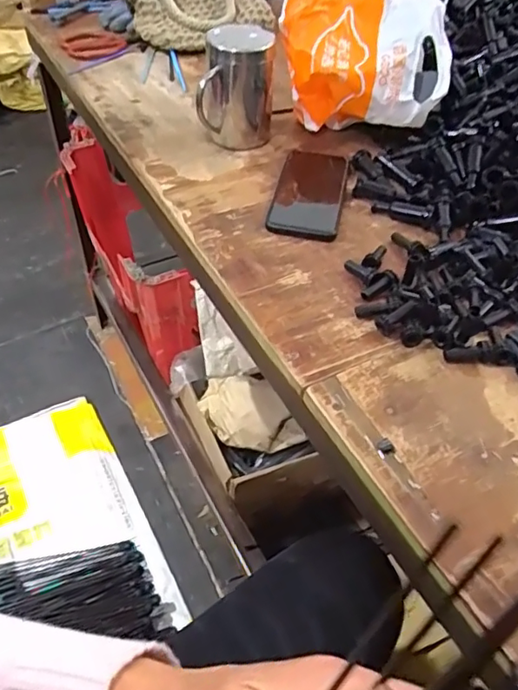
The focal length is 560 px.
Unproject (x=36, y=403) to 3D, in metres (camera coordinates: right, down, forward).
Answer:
(-0.500, 0.130, 1.261)

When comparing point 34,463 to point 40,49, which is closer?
point 40,49

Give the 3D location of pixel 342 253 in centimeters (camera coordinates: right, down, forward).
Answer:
(8.3, -9.2, 55.4)

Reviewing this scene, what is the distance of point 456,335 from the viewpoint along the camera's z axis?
475 mm

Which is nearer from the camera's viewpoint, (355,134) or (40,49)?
(355,134)

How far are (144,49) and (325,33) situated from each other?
34.2 cm

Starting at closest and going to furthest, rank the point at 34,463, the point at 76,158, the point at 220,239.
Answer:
the point at 220,239 < the point at 76,158 < the point at 34,463

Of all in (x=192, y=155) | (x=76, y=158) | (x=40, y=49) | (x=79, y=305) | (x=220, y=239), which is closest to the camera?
(x=220, y=239)

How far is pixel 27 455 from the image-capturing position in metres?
1.180

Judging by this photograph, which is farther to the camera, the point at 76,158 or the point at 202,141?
the point at 76,158

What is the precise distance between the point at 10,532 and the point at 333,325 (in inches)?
34.25

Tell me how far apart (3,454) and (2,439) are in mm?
38

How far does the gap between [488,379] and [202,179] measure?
375 mm

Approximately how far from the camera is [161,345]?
1147 mm

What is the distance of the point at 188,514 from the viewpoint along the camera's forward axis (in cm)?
114.1

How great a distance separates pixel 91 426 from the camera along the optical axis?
4.021 feet

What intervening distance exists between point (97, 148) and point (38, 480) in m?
0.670

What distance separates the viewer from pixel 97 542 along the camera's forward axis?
42.76 inches

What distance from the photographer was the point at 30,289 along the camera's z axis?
1.559m

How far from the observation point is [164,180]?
0.622 metres

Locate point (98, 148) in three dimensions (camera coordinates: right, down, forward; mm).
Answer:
(-305, -374, 1056)

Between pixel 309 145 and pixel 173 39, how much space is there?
11.85 inches

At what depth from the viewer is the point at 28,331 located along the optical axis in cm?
138.9
